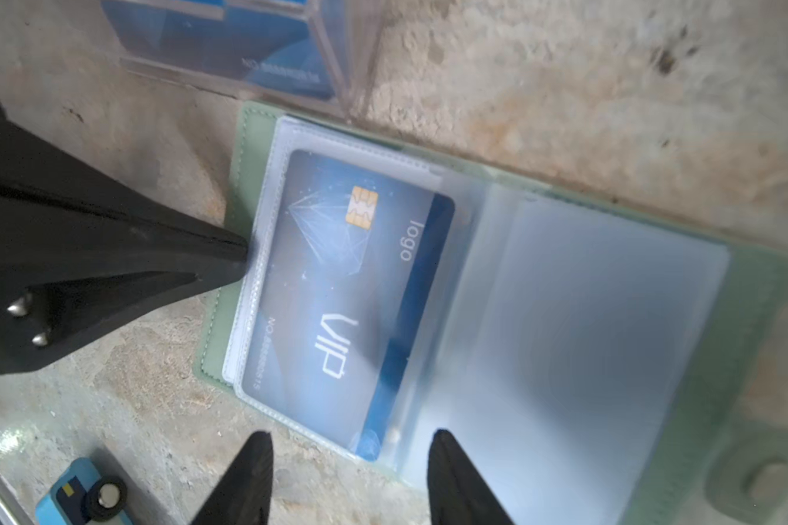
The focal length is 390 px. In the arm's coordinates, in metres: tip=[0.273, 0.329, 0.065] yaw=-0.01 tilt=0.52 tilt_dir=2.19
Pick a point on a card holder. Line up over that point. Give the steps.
Card holder: pixel (752, 314)
Spot straight below the gripper: (374, 387)
Error right in the image ≈ 0.099 m
Error up in the image ≈ 0.029 m
Image right, in the arm's axes = (cos(yaw), sin(yaw)) = (cos(-0.01), sin(-0.01)) = (1.000, -0.010)
Image up, in the arm's axes = (-sin(yaw), cos(yaw)) = (0.010, 1.000)
Move = error right · image right + error up · image up = 0.099 · (1.000, -0.010) + 0.029 · (0.010, 1.000) = (0.099, 0.028) m
New position = tip + move = (0.273, 0.329) + (0.099, 0.028) = (0.372, 0.357) m
Distance to move = √(0.099² + 0.028²) = 0.103 m
Already lined up (within 0.02 m)? 0.103 ≥ 0.02, so no
